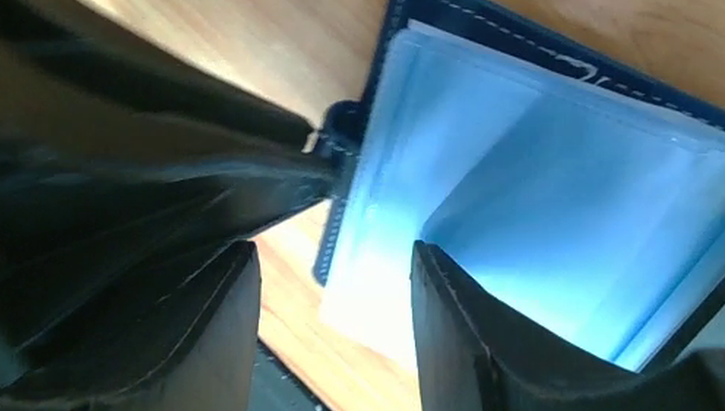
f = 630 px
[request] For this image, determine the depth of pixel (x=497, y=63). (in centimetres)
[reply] Somewhere near 12.5 centimetres.
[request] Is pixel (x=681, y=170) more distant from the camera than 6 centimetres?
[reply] Yes
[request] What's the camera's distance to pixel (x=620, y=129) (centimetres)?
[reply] Around 12.0 centimetres.
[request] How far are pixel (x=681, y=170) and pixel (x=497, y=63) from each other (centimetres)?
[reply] Estimated: 4.0 centimetres.
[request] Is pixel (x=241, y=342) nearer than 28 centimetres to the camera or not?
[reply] Yes
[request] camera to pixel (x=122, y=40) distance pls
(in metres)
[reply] 0.112 metres or so.
